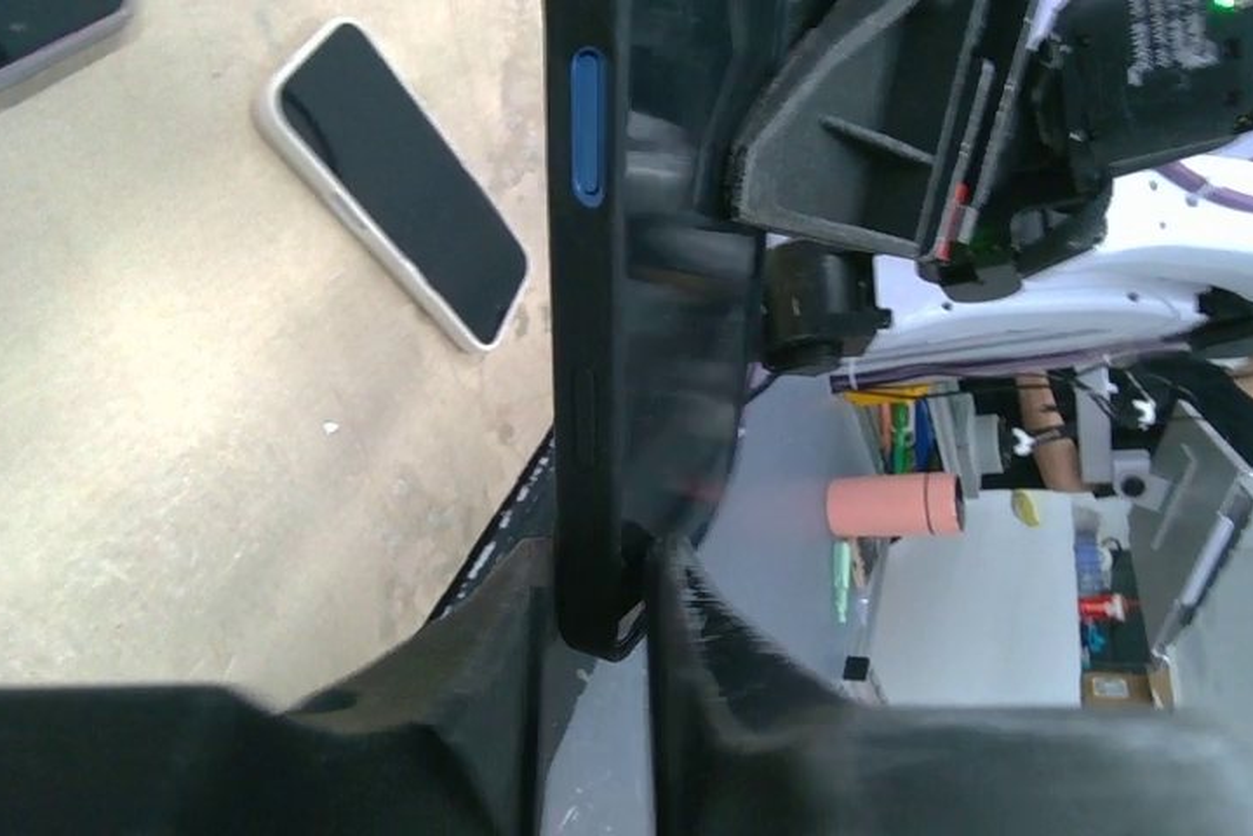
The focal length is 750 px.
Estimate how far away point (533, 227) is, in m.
0.436
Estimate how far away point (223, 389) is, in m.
0.271
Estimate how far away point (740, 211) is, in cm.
14.0
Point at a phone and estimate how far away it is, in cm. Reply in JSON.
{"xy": [345, 122], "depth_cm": 31.2}
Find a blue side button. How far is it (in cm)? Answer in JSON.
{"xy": [587, 74], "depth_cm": 9.6}
